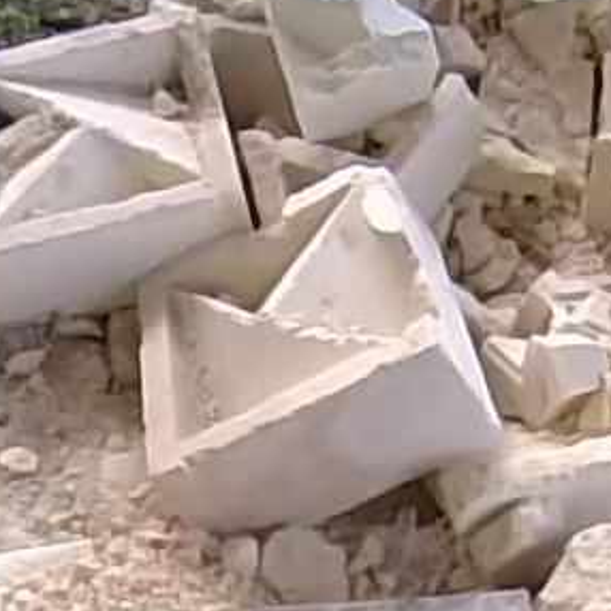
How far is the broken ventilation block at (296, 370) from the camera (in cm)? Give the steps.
Edge pixels: (145, 458), (464, 317)
Real span ≈ 23.3 cm
Span in pixels = sqrt((464 - 145)^2 + (458 - 317)^2) = 349 px
Focal length ≈ 1250 px
Distance = focal length * real span / span in pixels = 1250 * 23.3 / 349 = 83.5 cm
